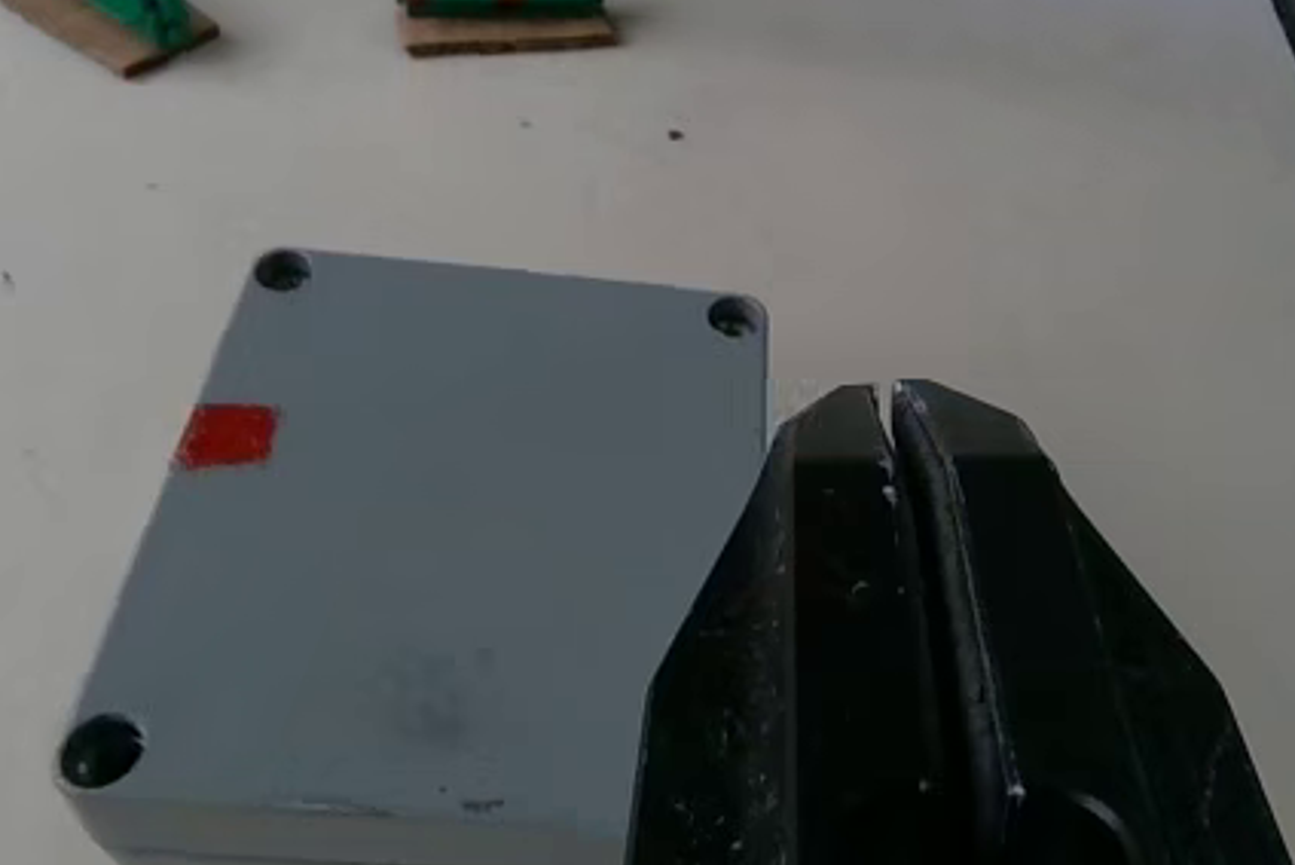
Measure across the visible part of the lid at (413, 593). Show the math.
Physical span ~ 7.7 cm
Opposite edges: (385, 864), (448, 268)
Span in the image = sqrt((448 - 385)**2 + (864 - 268)**2) = 599 px
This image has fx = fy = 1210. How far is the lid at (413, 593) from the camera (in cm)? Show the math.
Distance from the camera = focal length * physical span / span in the image = 1210 * 7.7 / 599 = 15.6 cm
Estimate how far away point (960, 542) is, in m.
0.070
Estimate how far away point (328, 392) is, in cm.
15.2
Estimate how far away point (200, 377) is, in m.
0.215
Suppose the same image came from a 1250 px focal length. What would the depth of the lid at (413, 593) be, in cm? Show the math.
Distance from the camera = focal length * physical span / span in the image = 1250 * 7.7 / 599 = 16.1 cm
